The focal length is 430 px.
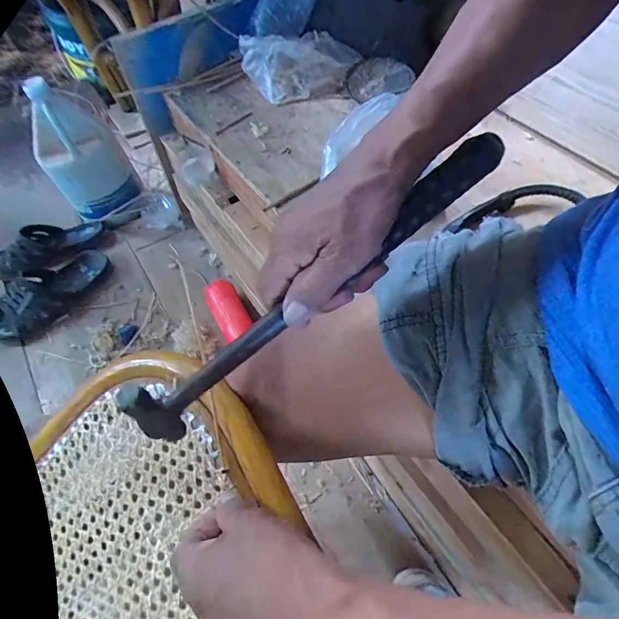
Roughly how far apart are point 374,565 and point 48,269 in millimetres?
756

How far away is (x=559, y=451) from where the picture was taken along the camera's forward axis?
0.897 feet

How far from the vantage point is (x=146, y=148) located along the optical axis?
107.0 cm

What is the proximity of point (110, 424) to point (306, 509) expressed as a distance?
1.075ft

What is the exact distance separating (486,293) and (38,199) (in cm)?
117.2

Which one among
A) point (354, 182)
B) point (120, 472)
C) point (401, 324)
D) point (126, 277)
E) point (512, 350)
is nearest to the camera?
point (354, 182)

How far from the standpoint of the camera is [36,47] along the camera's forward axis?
5.924 feet

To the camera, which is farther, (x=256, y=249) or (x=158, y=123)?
(x=158, y=123)

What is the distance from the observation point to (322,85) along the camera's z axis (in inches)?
25.59

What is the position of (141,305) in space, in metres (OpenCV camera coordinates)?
(-0.316, -0.008, 0.807)

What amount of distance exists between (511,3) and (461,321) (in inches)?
7.67

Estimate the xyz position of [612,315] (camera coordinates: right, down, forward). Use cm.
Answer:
(16.2, 0.3, 23.0)

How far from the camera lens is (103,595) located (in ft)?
1.13

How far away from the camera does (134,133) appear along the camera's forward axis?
1.13 metres

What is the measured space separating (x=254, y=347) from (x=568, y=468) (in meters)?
0.21

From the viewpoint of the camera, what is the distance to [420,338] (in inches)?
12.15

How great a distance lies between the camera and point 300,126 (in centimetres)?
60.5

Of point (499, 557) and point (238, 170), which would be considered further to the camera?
point (238, 170)

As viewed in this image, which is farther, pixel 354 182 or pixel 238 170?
pixel 238 170

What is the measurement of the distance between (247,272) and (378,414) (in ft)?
1.49

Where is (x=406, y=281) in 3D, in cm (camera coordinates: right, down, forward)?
(7.6, -2.2, 33.6)

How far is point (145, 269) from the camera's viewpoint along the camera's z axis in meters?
0.86

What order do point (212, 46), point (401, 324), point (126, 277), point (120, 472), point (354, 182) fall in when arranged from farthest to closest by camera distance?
1. point (126, 277)
2. point (212, 46)
3. point (120, 472)
4. point (401, 324)
5. point (354, 182)
